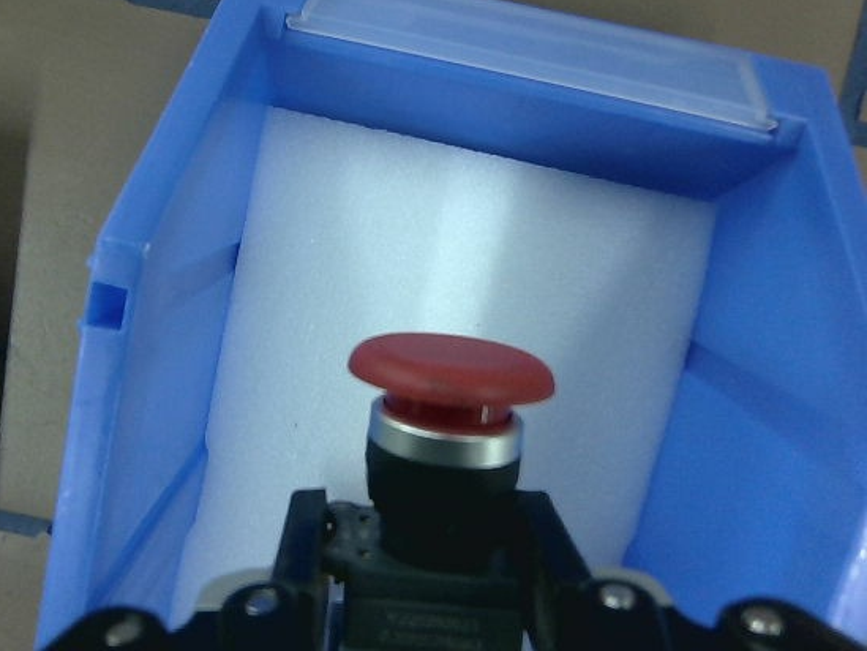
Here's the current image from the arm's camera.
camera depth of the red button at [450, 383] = 0.146 m
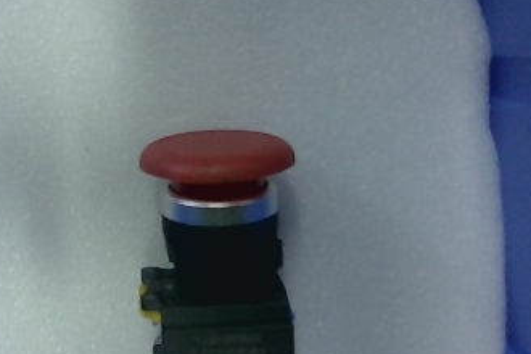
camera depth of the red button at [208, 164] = 0.172 m
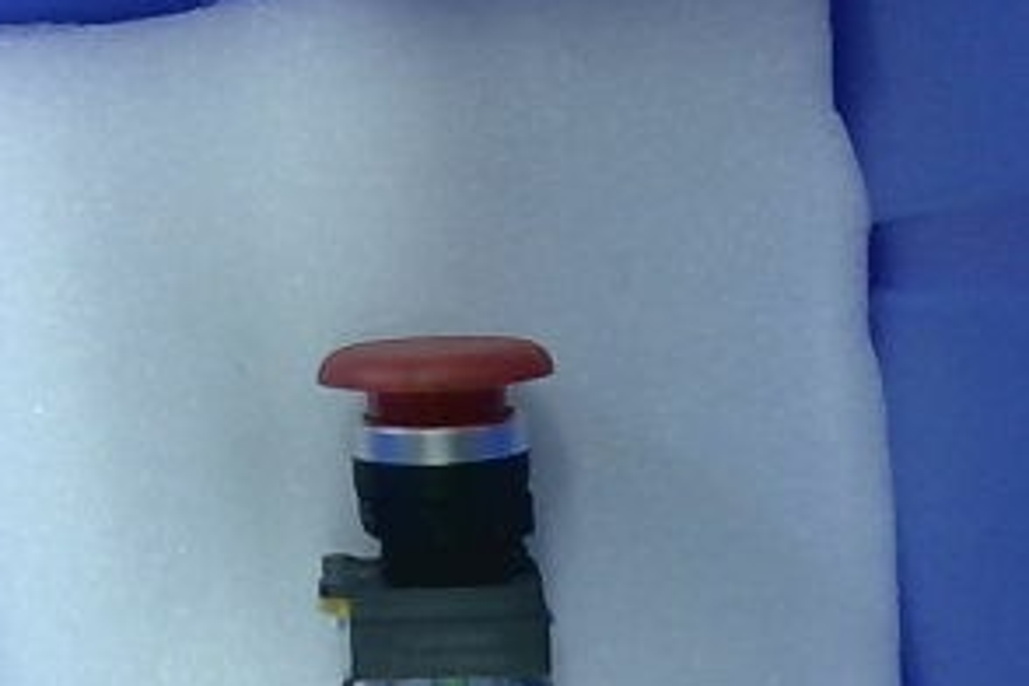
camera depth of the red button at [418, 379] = 0.249 m
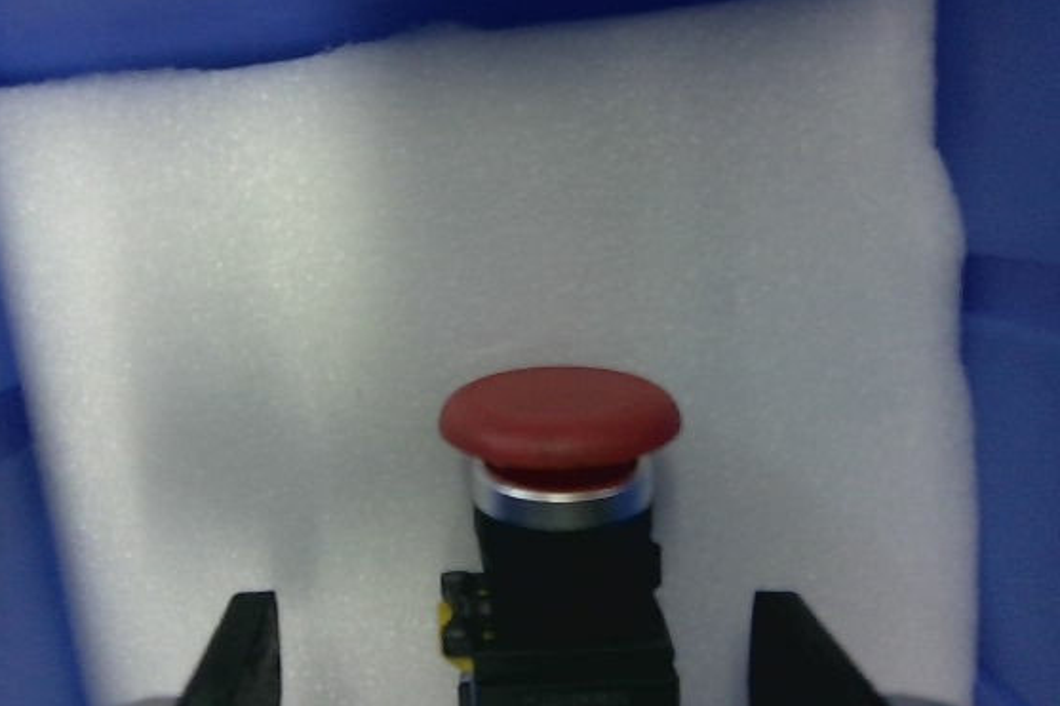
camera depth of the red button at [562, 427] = 0.130 m
